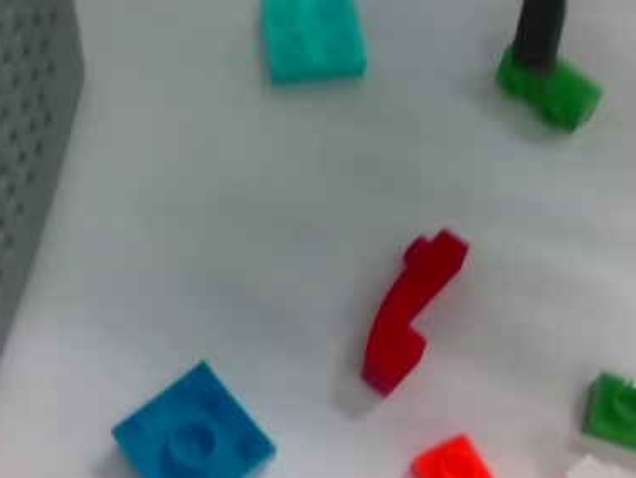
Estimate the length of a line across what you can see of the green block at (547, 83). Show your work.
Actual span ~ 1.9 cm
Endpoints: (530, 109), (563, 60)
Span in pixels = sqrt((563 - 530)**2 + (109 - 60)**2) = 59 px
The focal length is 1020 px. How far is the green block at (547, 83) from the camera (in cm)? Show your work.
Depth = focal length * actual span / span in pixels = 1020 * 1.9 / 59 = 32.8 cm
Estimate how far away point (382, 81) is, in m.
0.34
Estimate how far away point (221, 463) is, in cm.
26.8
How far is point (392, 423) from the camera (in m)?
0.28
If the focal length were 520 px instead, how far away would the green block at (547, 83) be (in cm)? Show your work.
Depth = focal length * actual span / span in pixels = 520 * 1.9 / 59 = 16.7 cm
